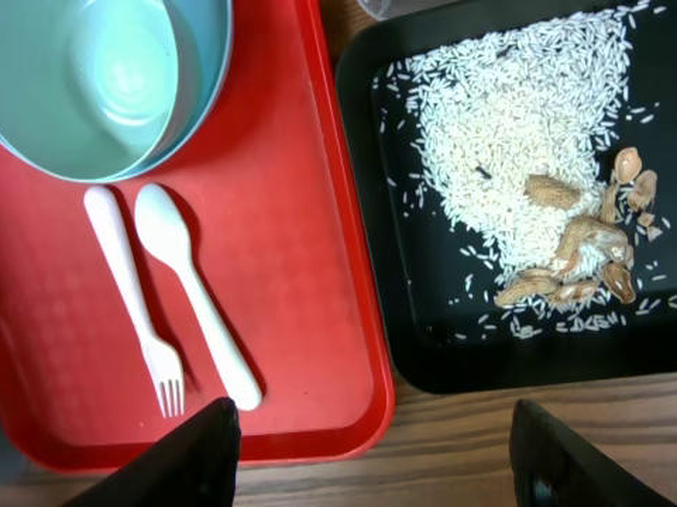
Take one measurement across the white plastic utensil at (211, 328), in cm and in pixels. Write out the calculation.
Actual size ~ 15.6 cm
Edge pixels: (141, 189), (251, 408)
Size in the image = sqrt((251 - 141)**2 + (408 - 189)**2) = 245 px
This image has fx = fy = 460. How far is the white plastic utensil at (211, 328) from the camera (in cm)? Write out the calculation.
Distance = focal length * actual size / size in the image = 460 * 15.6 / 245 = 29.3 cm
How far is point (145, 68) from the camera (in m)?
0.263
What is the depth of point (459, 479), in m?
0.297
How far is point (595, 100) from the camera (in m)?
0.228
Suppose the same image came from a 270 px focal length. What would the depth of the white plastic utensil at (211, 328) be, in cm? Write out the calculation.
Distance = focal length * actual size / size in the image = 270 * 15.6 / 245 = 17.2 cm
